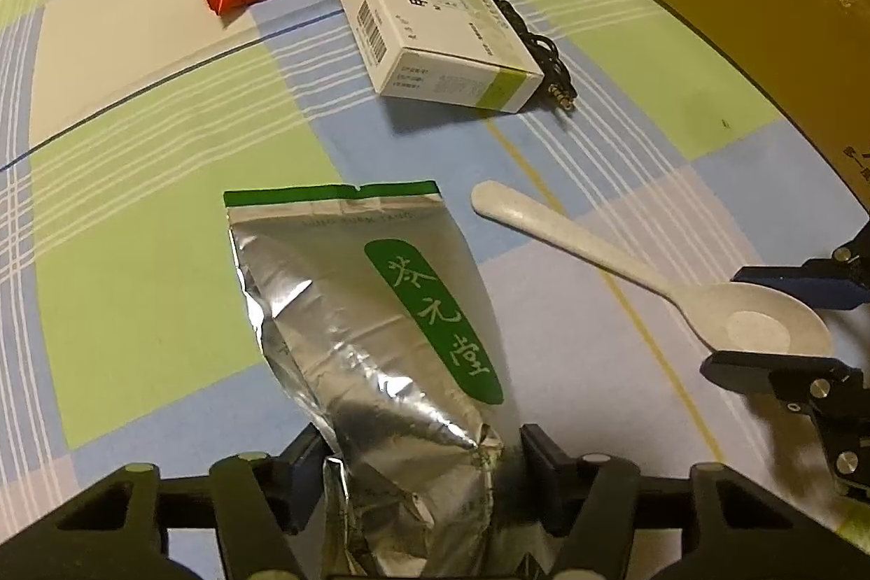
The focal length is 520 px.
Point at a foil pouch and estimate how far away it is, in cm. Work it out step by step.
Pixel: (370, 314)
Edges: (292, 397), (500, 347)
Apparent span = sqrt((500 - 292)^2 + (397 - 347)^2) = 214 px
Actual span ≈ 5.9 cm
Distance from the camera = focal length * actual span / apparent span = 520 * 5.9 / 214 = 14.3 cm
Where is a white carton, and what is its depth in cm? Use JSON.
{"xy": [432, 36], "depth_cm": 18.1}
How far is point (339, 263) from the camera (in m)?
0.142
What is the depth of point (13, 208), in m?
0.201
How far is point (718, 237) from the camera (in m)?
0.200
